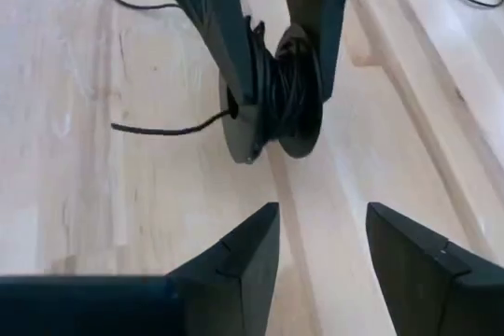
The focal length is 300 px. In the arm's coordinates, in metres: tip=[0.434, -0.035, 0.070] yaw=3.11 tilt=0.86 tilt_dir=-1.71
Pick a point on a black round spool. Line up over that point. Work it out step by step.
Black round spool: pixel (245, 124)
Going straight down, the gripper lands at: (297, 259)
Gap right in the picture: about -0.033 m
Gap up in the picture: about 0.044 m
Picture right, in the arm's axes = (cos(yaw), sin(yaw)) = (cos(3.11), sin(3.11)) = (-1.000, 0.032)
Picture up, in the arm's axes = (-sin(yaw), cos(yaw)) = (-0.032, -1.000)
Move = gap right * picture right + gap up * picture up = -0.033 * (-1.000, 0.032) + 0.044 * (-0.032, -1.000) = (0.032, -0.045) m
Goal = tip + move = (0.434, -0.035) + (0.032, -0.045) = (0.466, -0.080) m
Length of the move = sqrt(0.032^2 + (-0.045)^2) = 0.055 m
Already lined up (within 0.02 m)? 0.055 >= 0.02, so no
